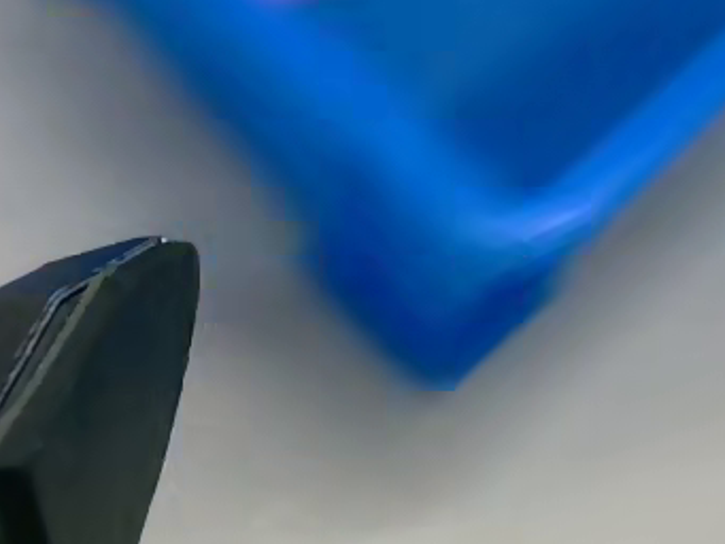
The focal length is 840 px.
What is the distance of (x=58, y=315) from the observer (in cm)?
7.4

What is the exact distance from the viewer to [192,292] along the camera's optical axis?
103 millimetres

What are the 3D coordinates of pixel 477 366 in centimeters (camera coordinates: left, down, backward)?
(-2.5, 2.1, -18.1)

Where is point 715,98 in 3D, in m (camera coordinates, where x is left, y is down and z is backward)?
(-0.060, -0.029, -0.135)

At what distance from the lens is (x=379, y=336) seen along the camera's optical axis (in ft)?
0.602

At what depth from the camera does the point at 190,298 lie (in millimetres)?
102

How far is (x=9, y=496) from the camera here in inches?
2.47

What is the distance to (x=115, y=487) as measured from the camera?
0.252 feet

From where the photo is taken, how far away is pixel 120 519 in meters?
0.077

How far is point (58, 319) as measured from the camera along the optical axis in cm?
7.3

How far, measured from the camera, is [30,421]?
2.52 inches

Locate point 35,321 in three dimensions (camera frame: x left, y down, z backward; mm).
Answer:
(27, 4, -73)
